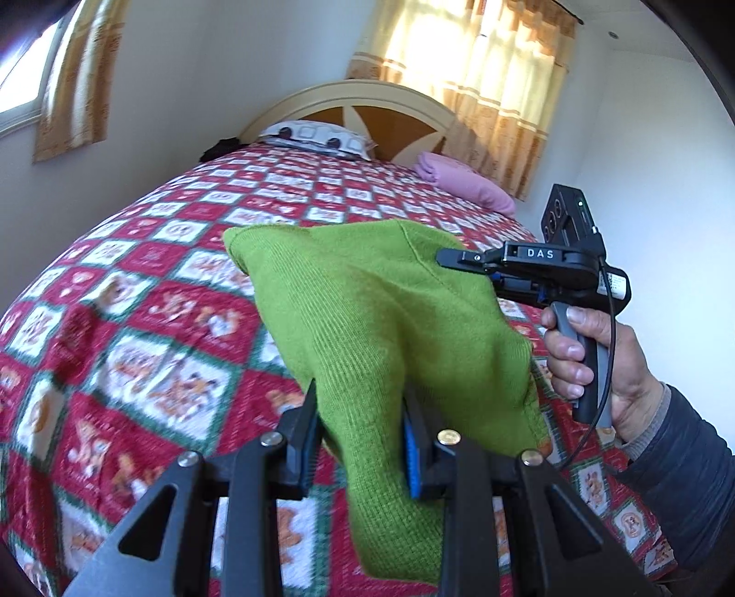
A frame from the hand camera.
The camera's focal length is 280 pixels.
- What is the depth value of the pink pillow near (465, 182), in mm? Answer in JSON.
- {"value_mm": 1287}
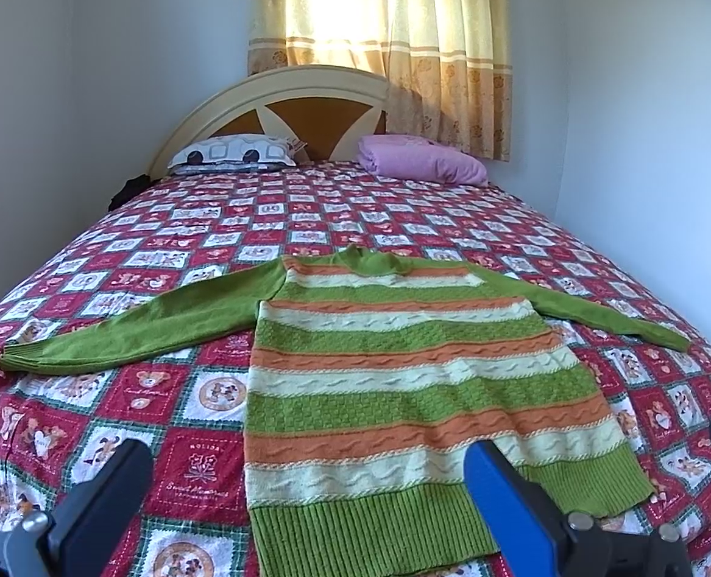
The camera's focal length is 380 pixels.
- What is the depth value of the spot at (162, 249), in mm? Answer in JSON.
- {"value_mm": 722}
